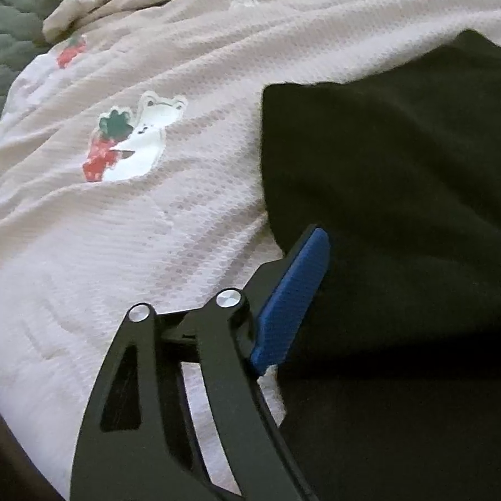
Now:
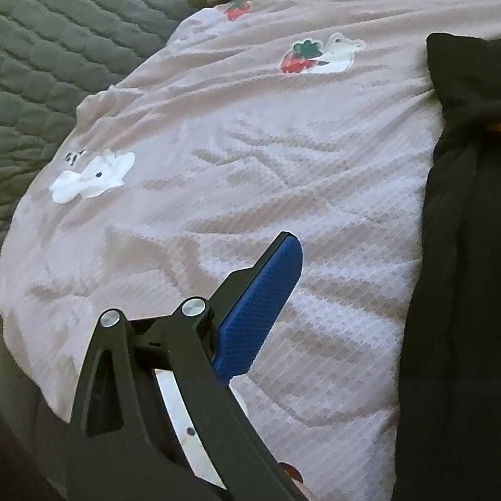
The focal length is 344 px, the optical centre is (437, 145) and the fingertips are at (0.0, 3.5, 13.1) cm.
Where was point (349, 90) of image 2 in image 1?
[149, 222]
